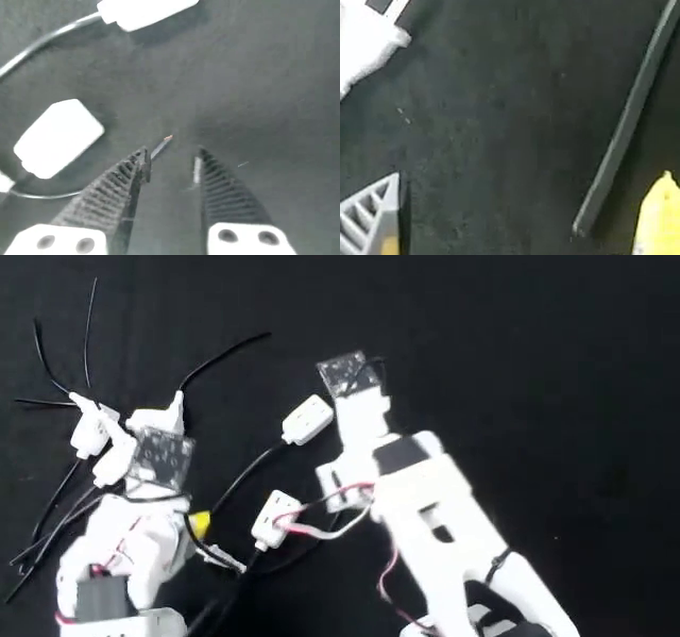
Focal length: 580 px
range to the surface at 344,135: 18.9 centimeters
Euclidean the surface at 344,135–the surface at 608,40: 8.9 centimeters
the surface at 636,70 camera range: 17.9 centimeters
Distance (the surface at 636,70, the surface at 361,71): 8.5 centimeters
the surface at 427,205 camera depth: 18.2 centimeters
